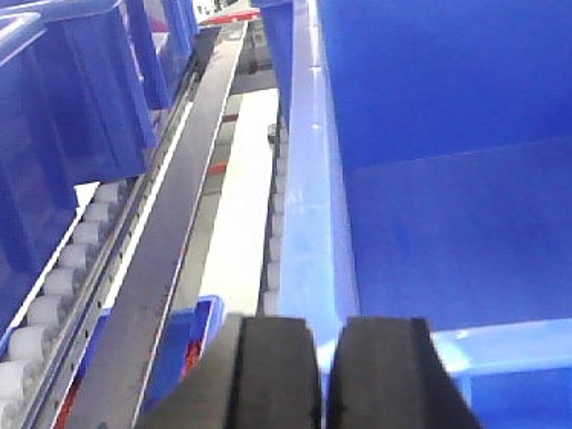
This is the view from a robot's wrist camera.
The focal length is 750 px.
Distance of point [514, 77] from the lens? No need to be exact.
It's 22in away.
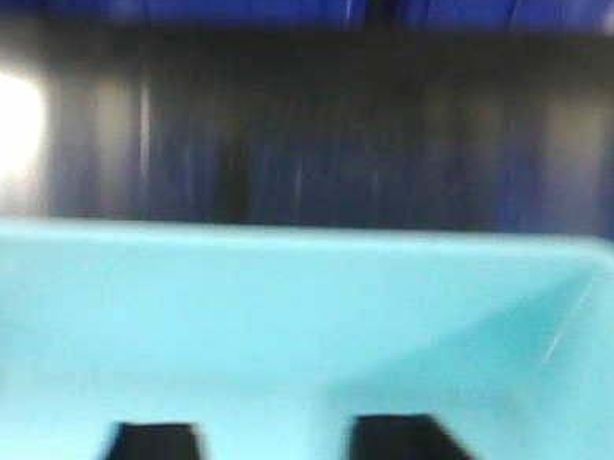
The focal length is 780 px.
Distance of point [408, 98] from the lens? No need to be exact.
It's 18in away.
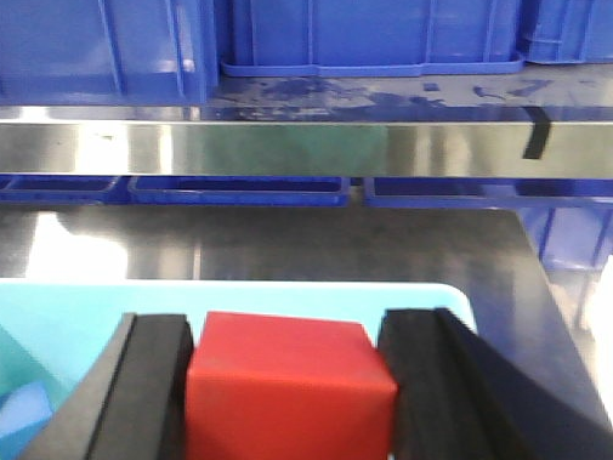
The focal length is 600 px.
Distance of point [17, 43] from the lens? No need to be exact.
It's 23in away.
